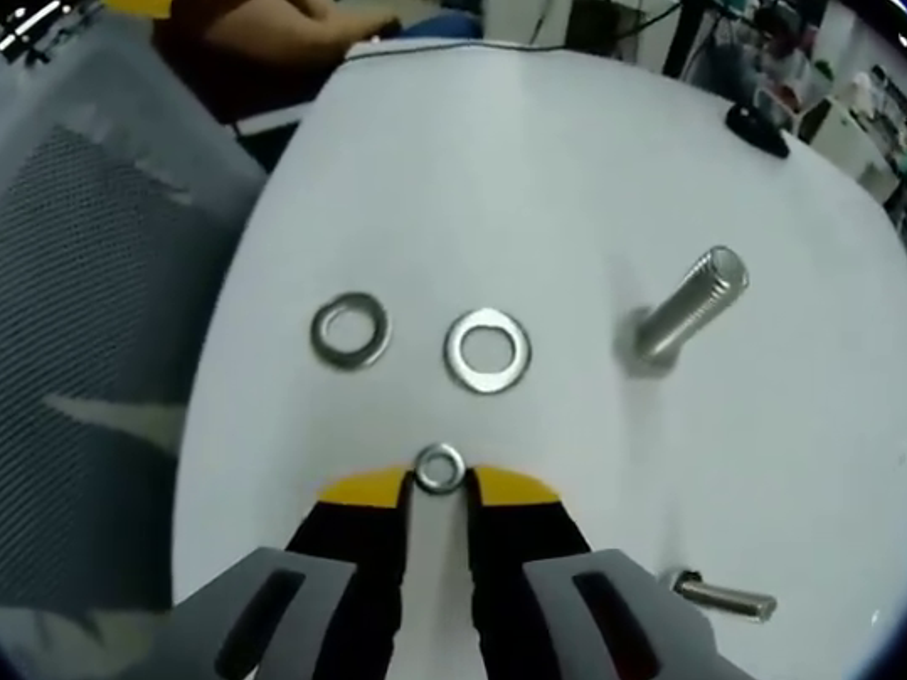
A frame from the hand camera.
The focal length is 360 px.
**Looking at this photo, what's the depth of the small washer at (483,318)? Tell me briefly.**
Looking through the camera, the small washer at (483,318) is about 15.0 cm away.

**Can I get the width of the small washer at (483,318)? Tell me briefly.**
The width of the small washer at (483,318) is 3.6 cm.

